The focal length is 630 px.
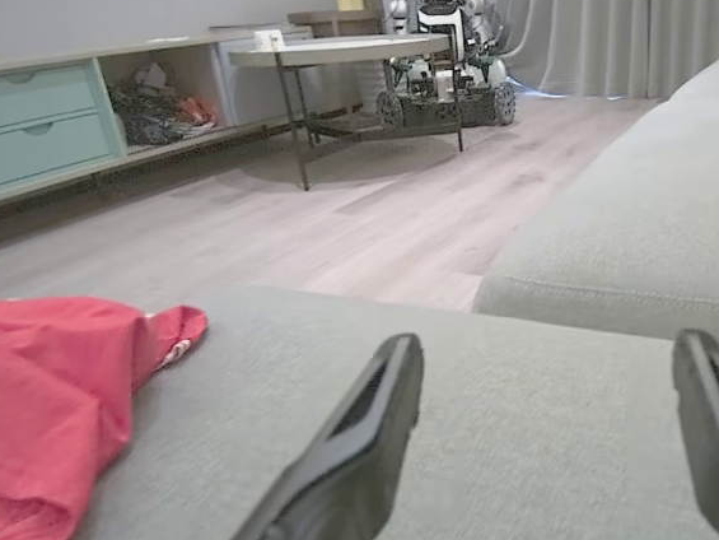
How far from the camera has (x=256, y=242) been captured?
1.784 m

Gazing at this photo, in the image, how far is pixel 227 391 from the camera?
44.2 cm

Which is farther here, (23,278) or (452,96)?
(452,96)

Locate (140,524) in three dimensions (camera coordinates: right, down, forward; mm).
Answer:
(-99, 120, 337)

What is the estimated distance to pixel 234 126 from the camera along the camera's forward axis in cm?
249.1

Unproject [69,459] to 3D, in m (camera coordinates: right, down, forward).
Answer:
(-0.135, 0.091, 0.352)

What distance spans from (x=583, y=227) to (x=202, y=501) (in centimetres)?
46.7

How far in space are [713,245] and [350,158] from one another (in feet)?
6.654

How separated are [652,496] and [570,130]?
2476 mm

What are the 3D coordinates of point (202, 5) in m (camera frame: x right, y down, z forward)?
(-0.586, -1.016, 2.632)

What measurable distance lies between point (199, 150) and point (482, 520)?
284.9cm

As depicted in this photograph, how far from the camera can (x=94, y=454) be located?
0.360m

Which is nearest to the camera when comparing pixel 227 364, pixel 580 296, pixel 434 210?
pixel 227 364

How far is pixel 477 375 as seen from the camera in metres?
0.393

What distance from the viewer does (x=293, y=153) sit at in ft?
8.882

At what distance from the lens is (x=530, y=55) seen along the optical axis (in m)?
3.370

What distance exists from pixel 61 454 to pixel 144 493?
44 mm

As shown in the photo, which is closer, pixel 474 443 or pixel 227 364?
pixel 474 443

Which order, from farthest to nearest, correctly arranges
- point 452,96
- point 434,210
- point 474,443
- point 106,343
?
point 452,96, point 434,210, point 106,343, point 474,443

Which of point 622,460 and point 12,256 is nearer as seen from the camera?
point 622,460

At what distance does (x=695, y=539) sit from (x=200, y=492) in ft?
0.783

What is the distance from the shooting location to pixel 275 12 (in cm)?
288.6

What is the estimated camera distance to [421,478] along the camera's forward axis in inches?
12.39
